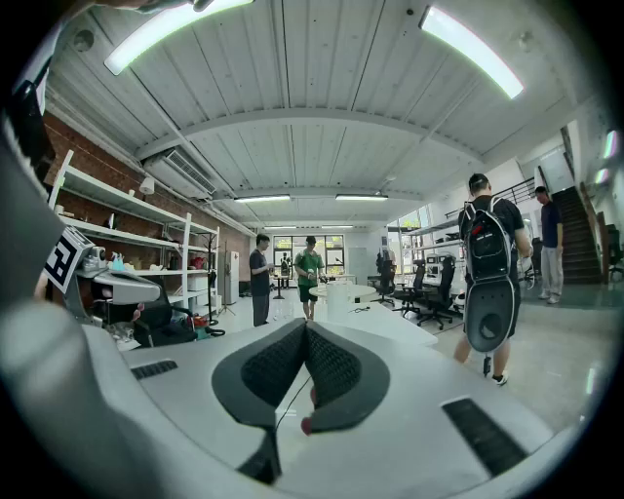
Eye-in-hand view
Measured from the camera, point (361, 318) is 0.91 m away.
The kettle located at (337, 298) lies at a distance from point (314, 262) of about 1.64 m.
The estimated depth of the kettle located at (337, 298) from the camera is 0.88 m.
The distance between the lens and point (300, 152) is 1.97 m.
